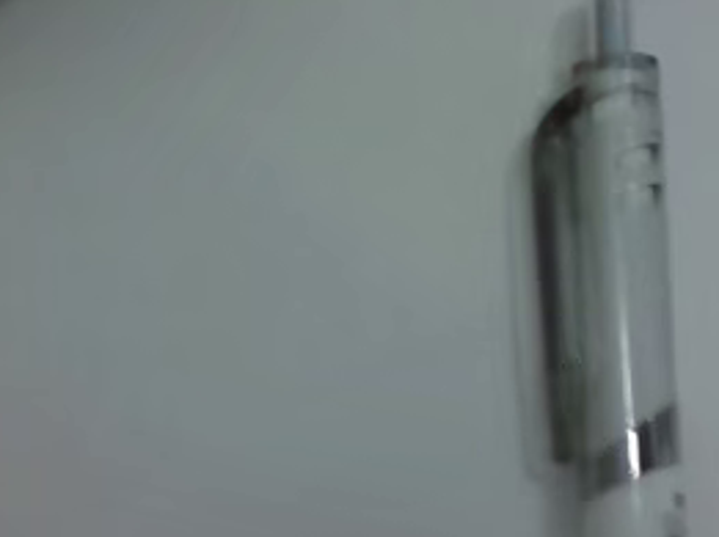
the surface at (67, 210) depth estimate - 21.3 centimetres
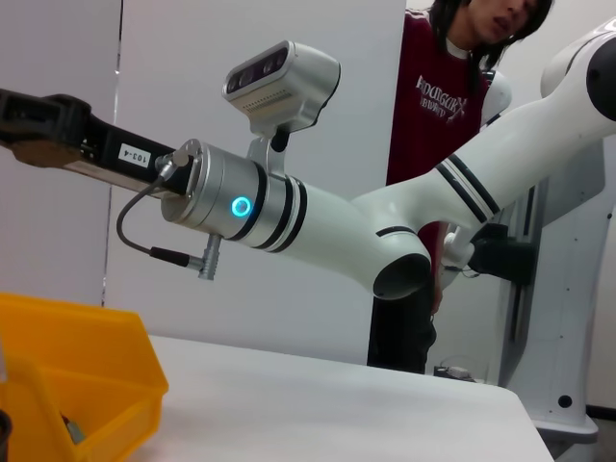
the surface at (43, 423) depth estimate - 38.4 centimetres
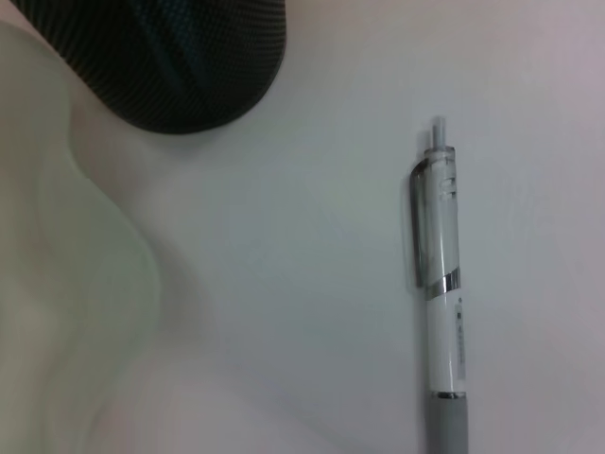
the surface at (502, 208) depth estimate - 21.2 centimetres
